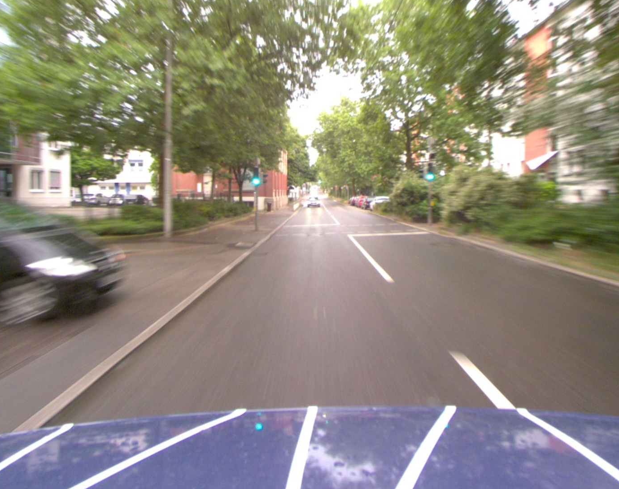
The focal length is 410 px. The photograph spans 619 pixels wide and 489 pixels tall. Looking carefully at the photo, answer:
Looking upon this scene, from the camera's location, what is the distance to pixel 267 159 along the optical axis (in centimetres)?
3535

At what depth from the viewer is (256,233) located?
1862cm

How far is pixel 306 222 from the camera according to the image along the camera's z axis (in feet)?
86.9

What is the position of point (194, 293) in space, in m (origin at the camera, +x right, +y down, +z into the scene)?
(-2.06, 0.86, 7.50)

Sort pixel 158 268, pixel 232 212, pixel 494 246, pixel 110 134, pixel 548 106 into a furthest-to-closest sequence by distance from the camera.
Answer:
pixel 232 212 → pixel 110 134 → pixel 494 246 → pixel 158 268 → pixel 548 106

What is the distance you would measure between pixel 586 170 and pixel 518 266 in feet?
8.30

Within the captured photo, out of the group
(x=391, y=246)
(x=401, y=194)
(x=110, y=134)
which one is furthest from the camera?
(x=401, y=194)

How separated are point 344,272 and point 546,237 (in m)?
4.45

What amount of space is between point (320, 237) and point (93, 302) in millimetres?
11915

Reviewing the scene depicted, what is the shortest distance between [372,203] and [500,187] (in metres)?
27.4

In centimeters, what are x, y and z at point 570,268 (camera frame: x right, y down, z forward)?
(517, 46, 811)

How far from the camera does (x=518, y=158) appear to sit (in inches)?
1350

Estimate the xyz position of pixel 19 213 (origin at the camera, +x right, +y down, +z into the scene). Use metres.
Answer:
(-4.41, -0.48, 6.25)

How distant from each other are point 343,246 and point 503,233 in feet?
15.9

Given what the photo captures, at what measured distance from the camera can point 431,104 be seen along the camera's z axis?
25000mm

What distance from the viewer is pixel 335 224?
23.1 meters

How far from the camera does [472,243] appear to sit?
40.6ft

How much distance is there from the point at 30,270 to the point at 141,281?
11.0 ft

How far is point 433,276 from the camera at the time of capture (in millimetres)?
8471

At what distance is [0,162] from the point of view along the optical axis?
2493cm

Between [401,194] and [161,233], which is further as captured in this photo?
[401,194]

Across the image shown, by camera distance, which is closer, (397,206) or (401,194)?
(401,194)

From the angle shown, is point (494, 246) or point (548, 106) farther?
point (494, 246)
